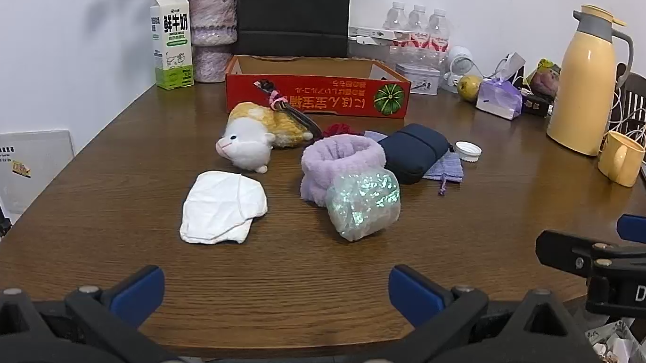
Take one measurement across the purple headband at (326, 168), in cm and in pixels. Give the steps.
True span ≈ 9.4 cm
Endpoints: (299, 187), (372, 139)
Span in the image = sqrt((372 - 299)^2 + (187 - 139)^2) = 87 px
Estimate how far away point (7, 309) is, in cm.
7.0
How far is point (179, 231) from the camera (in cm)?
31.0
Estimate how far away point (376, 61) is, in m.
0.75
